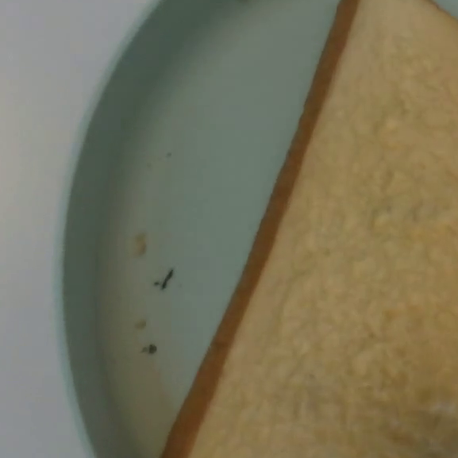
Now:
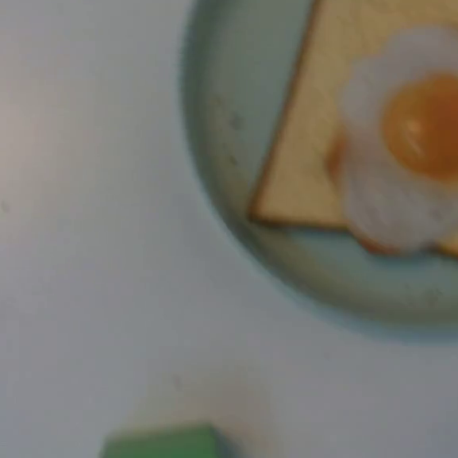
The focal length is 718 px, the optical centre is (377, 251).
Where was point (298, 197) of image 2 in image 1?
[257, 445]
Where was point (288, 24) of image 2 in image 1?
[273, 135]
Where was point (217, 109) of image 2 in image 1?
[132, 265]
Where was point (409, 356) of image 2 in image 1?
out of view
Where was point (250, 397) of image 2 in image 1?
out of view
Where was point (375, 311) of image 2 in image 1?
out of view
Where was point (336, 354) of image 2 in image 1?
out of view
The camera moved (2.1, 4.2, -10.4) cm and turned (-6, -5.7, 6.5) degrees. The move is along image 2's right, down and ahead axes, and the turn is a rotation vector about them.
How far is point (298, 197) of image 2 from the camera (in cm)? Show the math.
Same point in image 1: (257, 445)
Lens distortion: small
Corrected for the turn = (257, 445) rotated by (6, 5.7, -6.5) degrees = (349, 373)
Disparity in y = 373 − 197 = 176 px
Pixels from centre = 373 − 251 = 122 px
Depth = (focal length × move down − pixels from centre × move ahead) / disparity = (718 × 4.2 − 122 × (-10.4)) / 176 = (3015.6 − (-1268.8)) / 176 = 4284.4 / 176 = 24.3 cm
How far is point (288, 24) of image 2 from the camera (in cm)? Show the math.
Same point in image 1: (273, 135)
Lens distortion: small
Corrected for the turn = (273, 135) rotated by (6, 5.7, -6.5) degrees = (327, 67)
Disparity in y = 67 − 24 = 43 px
Pixels from centre = 67 − 251 = -184 px
Depth = (focal length × move down − pixels from centre × move ahead) / disparity = (718 × 4.2 − (-184) × (-10.4)) / 43 = (3015.6 − 1913.6) / 43 = 1102 / 43 = 25.6 cm
